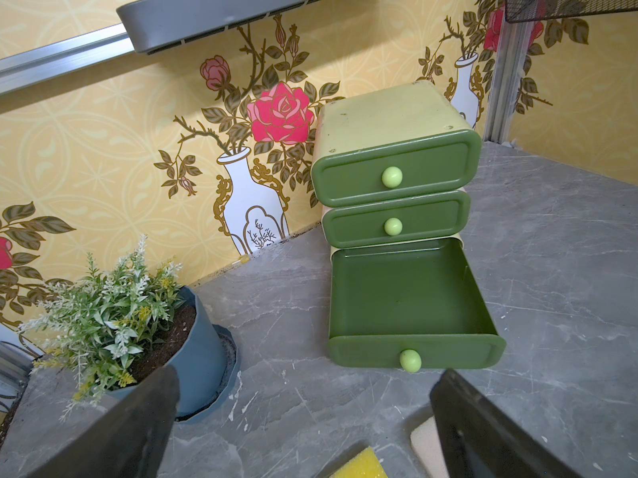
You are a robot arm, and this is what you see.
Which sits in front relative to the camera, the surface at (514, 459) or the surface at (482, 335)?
the surface at (514, 459)
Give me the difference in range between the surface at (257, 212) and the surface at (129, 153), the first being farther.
15.6 centimeters
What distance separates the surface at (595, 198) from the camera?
50.1 centimeters
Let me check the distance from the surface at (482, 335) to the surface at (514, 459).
25.7 centimeters
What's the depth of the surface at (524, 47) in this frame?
61.5 centimeters
